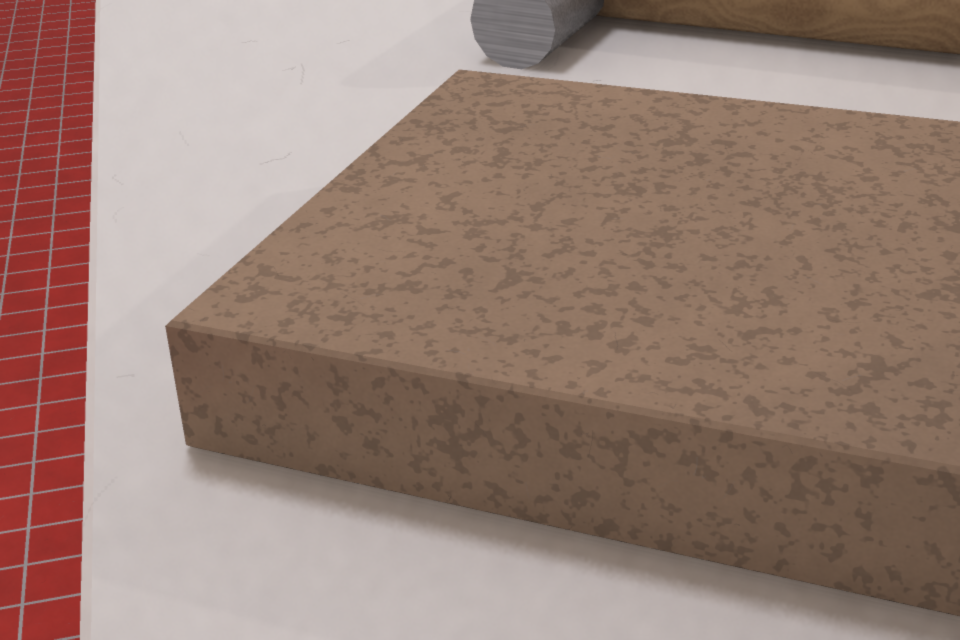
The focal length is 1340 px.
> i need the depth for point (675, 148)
From where the picture was taken, point (675, 148) is about 0.277 metres away.
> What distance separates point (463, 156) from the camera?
Looking through the camera, point (463, 156) is about 0.277 metres away.
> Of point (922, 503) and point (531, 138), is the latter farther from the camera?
yes
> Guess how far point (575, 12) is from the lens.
Looking through the camera, point (575, 12) is about 0.398 metres away.
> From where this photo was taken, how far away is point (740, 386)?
Seen from the camera, point (740, 386) lies at a depth of 0.199 metres.
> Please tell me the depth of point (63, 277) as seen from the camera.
Point (63, 277) is at a depth of 1.654 metres.
